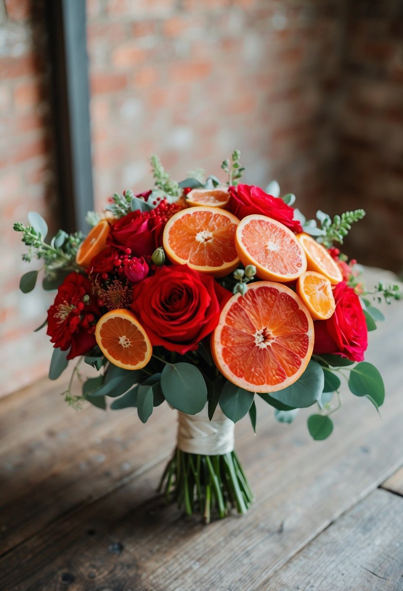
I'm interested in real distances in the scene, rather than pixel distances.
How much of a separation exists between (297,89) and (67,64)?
1.14 metres

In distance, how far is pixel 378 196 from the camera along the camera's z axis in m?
2.55

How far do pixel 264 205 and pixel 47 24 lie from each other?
111 centimetres

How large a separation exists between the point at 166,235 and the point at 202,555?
0.46 m

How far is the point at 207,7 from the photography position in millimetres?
1876

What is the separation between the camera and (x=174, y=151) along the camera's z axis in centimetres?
201

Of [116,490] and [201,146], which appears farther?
[201,146]

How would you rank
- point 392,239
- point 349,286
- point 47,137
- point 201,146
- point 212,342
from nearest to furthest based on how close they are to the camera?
point 212,342 → point 349,286 → point 47,137 → point 201,146 → point 392,239

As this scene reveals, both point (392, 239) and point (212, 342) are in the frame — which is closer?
point (212, 342)

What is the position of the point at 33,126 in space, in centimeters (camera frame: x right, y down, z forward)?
(-48, -48, 162)

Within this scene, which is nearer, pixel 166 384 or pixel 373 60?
pixel 166 384

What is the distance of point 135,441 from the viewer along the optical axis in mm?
1016

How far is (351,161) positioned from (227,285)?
2.08 m

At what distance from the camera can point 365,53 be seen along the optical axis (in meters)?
2.39

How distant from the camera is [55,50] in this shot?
1551 mm

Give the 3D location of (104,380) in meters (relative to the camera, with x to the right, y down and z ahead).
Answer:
(-0.13, 0.11, 0.76)

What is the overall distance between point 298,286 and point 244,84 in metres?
1.63

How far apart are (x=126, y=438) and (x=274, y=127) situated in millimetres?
1665

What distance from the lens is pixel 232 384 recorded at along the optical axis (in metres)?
0.70

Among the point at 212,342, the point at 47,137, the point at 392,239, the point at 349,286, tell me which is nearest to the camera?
the point at 212,342

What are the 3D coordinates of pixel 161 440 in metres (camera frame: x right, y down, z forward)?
(-0.07, 0.26, 1.02)

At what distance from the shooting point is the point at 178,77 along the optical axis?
191cm

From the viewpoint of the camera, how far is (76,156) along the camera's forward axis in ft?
5.51
